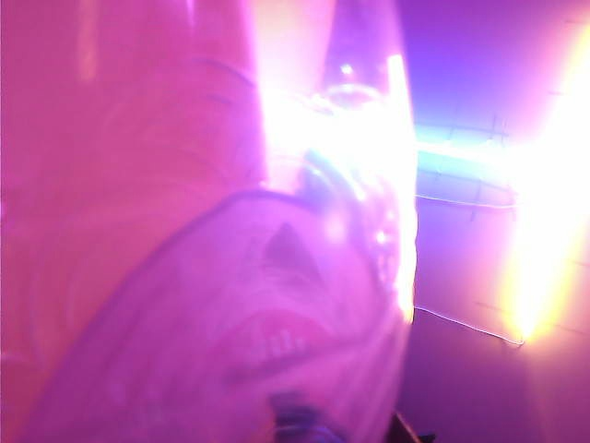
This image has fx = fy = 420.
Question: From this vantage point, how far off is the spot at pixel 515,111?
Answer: 1.60 meters

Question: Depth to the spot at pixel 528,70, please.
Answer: 1.58 meters

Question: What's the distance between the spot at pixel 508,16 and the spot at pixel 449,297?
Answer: 1.10 meters

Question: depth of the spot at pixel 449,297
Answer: 1.68 meters

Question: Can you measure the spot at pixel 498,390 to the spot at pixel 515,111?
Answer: 1.07 meters

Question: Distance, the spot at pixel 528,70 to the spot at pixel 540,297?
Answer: 0.86 meters

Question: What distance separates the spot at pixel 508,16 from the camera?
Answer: 1.59 meters

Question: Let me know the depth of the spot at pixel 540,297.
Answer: 1.60 meters

